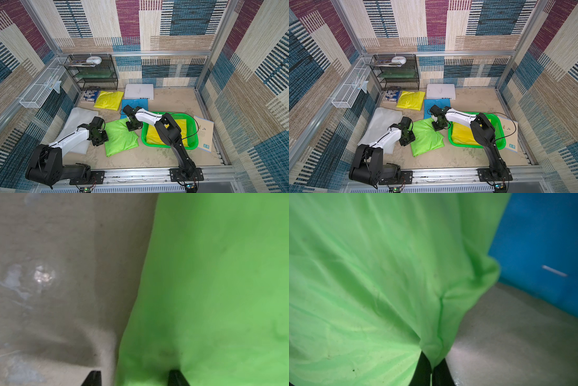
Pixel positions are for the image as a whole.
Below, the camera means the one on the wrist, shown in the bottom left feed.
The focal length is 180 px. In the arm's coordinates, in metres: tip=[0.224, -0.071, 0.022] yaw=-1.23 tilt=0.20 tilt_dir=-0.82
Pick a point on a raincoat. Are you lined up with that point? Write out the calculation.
Raincoat: at (274, 263)
Going straight down, the gripper lands at: (139, 377)
Gap right in the picture ≈ 0.059 m
Gap up in the picture ≈ 0.060 m
Picture right, in the arm's axes = (cos(yaw), sin(yaw)) = (cos(-1.23), sin(-1.23)) = (0.334, -0.942)
Picture up, in the arm's axes = (-sin(yaw), cos(yaw)) = (0.942, 0.334)
Move = gap right * picture right + gap up * picture up = 0.059 * (0.334, -0.942) + 0.060 * (0.942, 0.334) = (0.076, -0.036) m
Goal = tip + move = (0.224, -0.071) + (0.076, -0.036) = (0.300, -0.107) m
Length of the move = sqrt(0.076^2 + (-0.036)^2) = 0.084 m
Lined up (within 0.02 m)? 0.084 >= 0.02, so no
